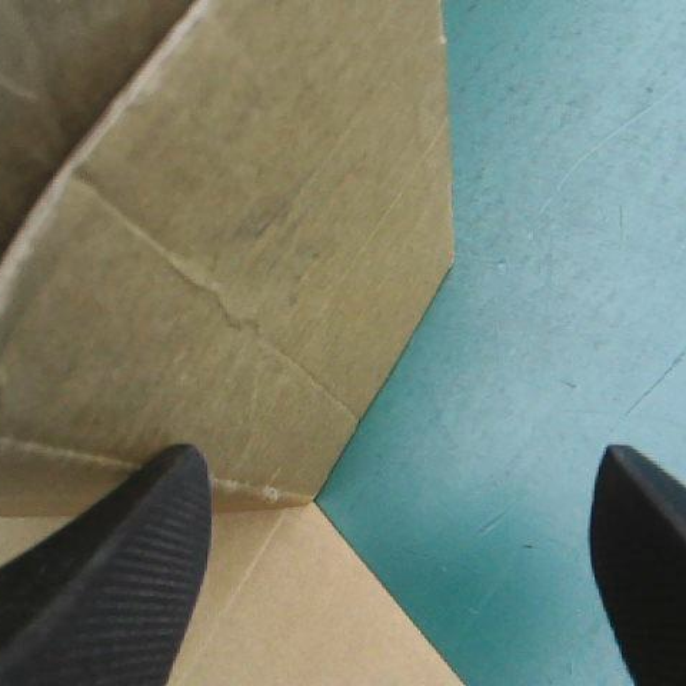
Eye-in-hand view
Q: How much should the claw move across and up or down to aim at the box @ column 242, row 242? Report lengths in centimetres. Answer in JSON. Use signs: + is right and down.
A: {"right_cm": -2.5, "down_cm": -4.3}
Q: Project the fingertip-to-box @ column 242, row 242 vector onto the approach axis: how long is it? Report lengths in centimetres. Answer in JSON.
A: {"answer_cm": 0.8}
